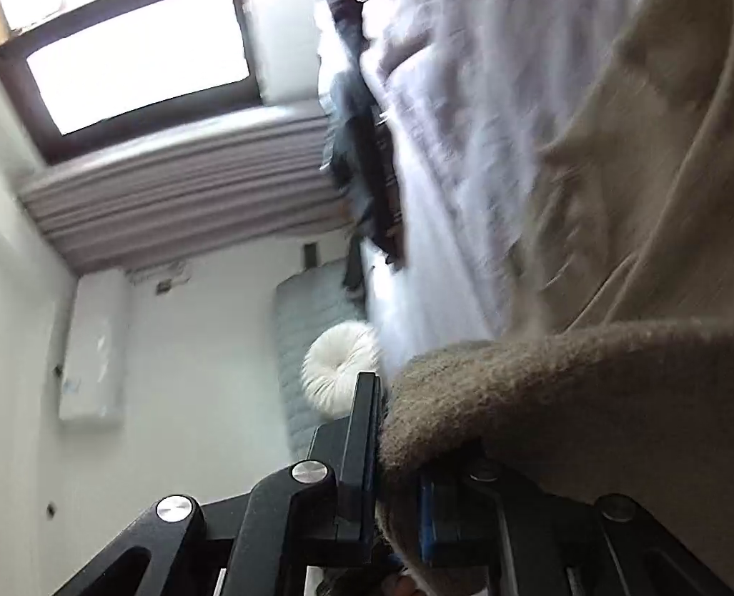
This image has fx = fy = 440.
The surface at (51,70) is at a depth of 1.47 m.
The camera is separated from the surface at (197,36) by 1.59 m.
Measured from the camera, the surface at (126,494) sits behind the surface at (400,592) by 1.38 m.
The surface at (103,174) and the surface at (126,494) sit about 1.52 m from each other.
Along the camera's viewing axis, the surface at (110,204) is 1.90 m out.
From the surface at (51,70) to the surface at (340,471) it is 2.33 m.
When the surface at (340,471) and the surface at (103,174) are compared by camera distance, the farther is the surface at (103,174).
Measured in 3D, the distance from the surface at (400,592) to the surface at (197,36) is 2.06 m.
